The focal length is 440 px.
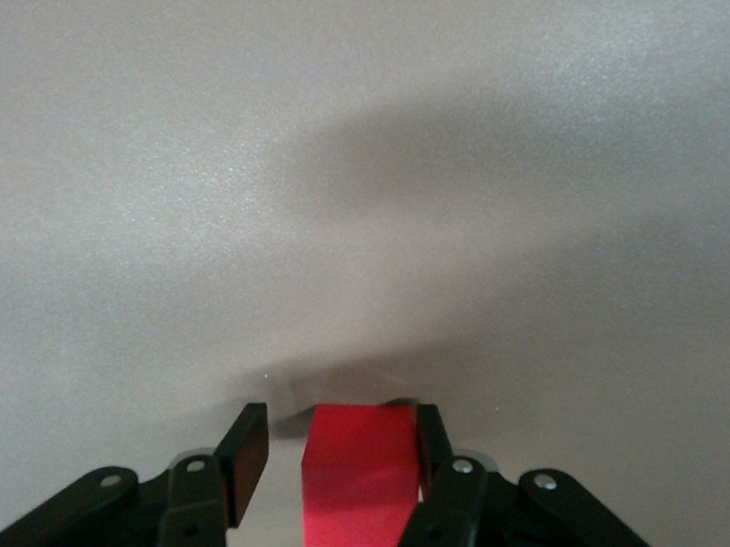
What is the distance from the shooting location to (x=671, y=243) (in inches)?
5.40

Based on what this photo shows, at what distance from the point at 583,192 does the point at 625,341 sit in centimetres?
5.2

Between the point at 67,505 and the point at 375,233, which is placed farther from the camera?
the point at 375,233

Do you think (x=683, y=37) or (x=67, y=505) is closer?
(x=67, y=505)

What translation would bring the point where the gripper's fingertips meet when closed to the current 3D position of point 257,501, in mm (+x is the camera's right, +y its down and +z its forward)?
(-31, 22, 0)

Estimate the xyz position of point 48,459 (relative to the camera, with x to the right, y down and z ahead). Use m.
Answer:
(-0.119, 0.067, 0.163)

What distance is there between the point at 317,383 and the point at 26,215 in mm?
110

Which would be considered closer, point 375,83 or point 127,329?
point 375,83

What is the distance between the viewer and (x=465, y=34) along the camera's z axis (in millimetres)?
126

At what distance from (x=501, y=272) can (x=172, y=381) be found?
11.8 cm

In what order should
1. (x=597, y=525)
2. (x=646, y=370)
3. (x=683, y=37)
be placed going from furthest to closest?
(x=646, y=370) → (x=683, y=37) → (x=597, y=525)

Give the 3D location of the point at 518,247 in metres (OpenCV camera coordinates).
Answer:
(0.047, -0.010, 0.139)

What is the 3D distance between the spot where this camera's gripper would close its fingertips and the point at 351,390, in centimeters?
2.6

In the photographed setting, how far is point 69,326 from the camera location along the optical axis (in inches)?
5.94

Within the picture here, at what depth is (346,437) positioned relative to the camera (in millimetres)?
141

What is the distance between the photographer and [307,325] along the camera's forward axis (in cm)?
14.8

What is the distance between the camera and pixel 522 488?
105 mm

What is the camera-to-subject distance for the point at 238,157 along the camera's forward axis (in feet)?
0.45

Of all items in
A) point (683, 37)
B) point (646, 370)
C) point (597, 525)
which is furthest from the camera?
point (646, 370)

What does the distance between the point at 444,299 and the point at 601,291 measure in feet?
0.17

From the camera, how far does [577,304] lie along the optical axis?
14.3 centimetres

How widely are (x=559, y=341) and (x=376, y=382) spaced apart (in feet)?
0.20

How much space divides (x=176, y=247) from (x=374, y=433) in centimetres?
8.8

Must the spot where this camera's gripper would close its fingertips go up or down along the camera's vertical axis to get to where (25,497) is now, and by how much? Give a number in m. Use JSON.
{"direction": "down", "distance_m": 0.021}

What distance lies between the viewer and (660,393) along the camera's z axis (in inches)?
5.83

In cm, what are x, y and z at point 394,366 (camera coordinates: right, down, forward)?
(0.9, 3.0, 15.1)

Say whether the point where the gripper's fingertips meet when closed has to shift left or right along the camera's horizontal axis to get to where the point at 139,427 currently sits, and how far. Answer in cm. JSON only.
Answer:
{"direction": "left", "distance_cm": 7.2}
